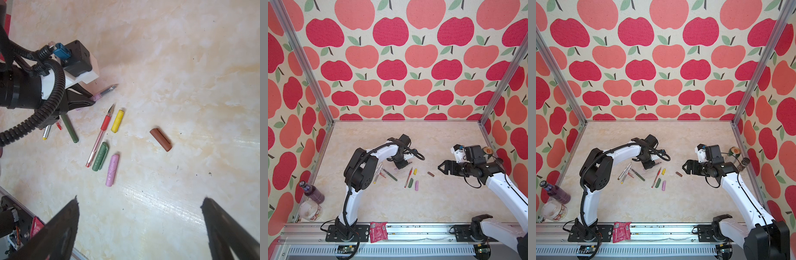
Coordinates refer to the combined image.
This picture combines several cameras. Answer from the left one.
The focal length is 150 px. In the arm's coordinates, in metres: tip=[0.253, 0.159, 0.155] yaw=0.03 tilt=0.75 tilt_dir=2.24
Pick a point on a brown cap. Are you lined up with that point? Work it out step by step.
Brown cap: at (160, 139)
Where the gripper would land if it went straight down: (185, 169)
Offset right in the picture ≈ -0.036 m
Offset up in the picture ≈ 0.042 m
Picture right, in the arm's axes = (cos(yaw), sin(yaw)) = (cos(0.03), sin(0.03)) = (1.000, 0.030)
Picture up, in the arm's axes = (-sin(yaw), cos(yaw)) = (-0.030, 1.000)
Move = offset right × picture right + offset up × picture up = -0.036 × (1.000, 0.030) + 0.042 × (-0.030, 1.000) = (-0.037, 0.041) m
Target = tip + move = (0.253, 0.159) + (-0.037, 0.041) = (0.216, 0.200) m
Length of the move = √((-0.037)² + 0.041²) = 0.055 m
Lined up (within 0.02 m)? 0.055 ≥ 0.02, so no
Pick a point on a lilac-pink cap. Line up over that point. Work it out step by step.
Lilac-pink cap: at (112, 170)
Where the gripper would land if it went straight down: (185, 169)
Offset right in the picture ≈ -0.134 m
Offset up in the picture ≈ -0.011 m
Picture right, in the arm's axes = (cos(yaw), sin(yaw)) = (cos(0.03), sin(0.03)) = (1.000, 0.030)
Picture up, in the arm's axes = (-sin(yaw), cos(yaw)) = (-0.030, 1.000)
Move = offset right × picture right + offset up × picture up = -0.134 × (1.000, 0.030) + (-0.011) × (-0.030, 1.000) = (-0.134, -0.015) m
Target = tip + move = (0.253, 0.159) + (-0.134, -0.015) = (0.119, 0.144) m
Length of the move = √((-0.134)² + (-0.015)²) = 0.135 m
Lined up to begin with (within 0.02 m)? 0.135 ≥ 0.02, so no
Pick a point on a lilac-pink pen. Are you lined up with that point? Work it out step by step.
Lilac-pink pen: at (98, 95)
Where the gripper would land if it went straight down: (185, 169)
Offset right in the picture ≈ -0.176 m
Offset up in the picture ≈ 0.131 m
Picture right, in the arm's axes = (cos(yaw), sin(yaw)) = (cos(0.03), sin(0.03)) = (1.000, 0.030)
Picture up, in the arm's axes = (-sin(yaw), cos(yaw)) = (-0.030, 1.000)
Move = offset right × picture right + offset up × picture up = -0.176 × (1.000, 0.030) + 0.131 × (-0.030, 1.000) = (-0.180, 0.126) m
Target = tip + move = (0.253, 0.159) + (-0.180, 0.126) = (0.073, 0.285) m
Length of the move = √((-0.180)² + 0.126²) = 0.220 m
Lined up (within 0.02 m)? 0.220 ≥ 0.02, so no
